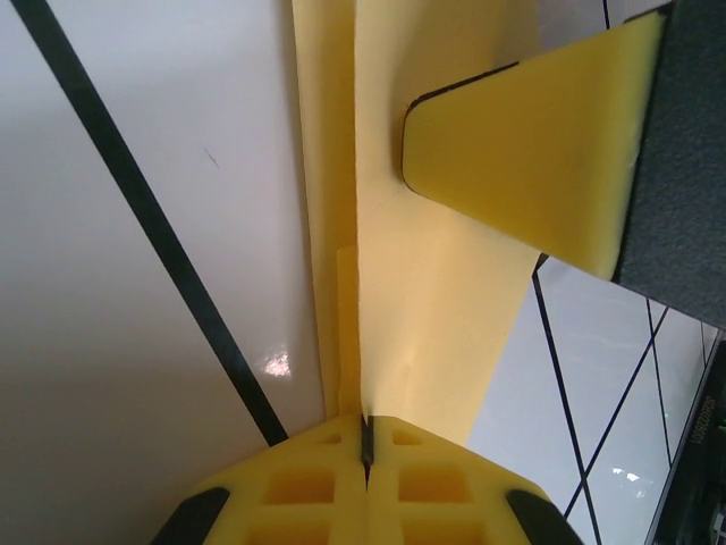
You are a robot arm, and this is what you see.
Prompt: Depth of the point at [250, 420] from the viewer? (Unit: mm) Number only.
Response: 81

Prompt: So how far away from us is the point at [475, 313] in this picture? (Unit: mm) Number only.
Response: 118

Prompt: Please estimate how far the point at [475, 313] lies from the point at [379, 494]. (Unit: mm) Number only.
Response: 65

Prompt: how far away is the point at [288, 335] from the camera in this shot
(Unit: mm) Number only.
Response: 86

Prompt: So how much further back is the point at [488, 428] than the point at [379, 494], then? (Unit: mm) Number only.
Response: 71

